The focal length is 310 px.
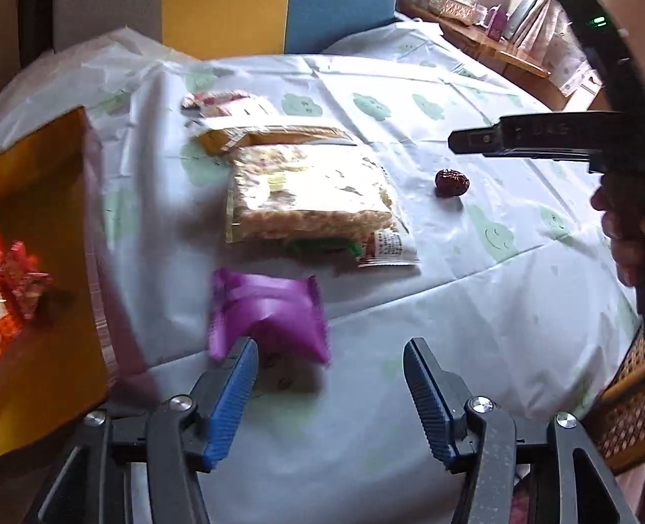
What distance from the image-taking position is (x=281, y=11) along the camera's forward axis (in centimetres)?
68.7

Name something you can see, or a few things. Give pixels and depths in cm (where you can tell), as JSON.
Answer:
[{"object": "puffy purple foil snack packet", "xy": [269, 315], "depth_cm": 14.5}, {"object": "gold-lined box", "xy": [30, 192]}]

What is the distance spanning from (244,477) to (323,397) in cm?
6.4

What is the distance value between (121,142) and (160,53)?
56.1 centimetres

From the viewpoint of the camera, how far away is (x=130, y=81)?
0.312 m

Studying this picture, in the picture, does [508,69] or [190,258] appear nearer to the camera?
[190,258]

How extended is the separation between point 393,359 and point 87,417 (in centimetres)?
16.1

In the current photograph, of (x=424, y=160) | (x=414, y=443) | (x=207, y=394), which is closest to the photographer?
(x=207, y=394)

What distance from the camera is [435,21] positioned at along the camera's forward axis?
0.814 m

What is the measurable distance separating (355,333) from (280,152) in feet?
0.428

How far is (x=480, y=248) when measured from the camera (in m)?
0.242

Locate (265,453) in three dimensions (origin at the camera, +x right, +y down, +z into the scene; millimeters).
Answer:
(-30, 100, 137)

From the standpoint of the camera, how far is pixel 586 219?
1.039ft

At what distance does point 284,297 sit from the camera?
0.511 feet

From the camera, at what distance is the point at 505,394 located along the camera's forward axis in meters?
0.173

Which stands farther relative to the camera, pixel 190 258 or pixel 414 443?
pixel 190 258

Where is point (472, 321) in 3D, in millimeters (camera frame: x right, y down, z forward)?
(107, 43, 200)

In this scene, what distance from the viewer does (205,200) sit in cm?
21.7
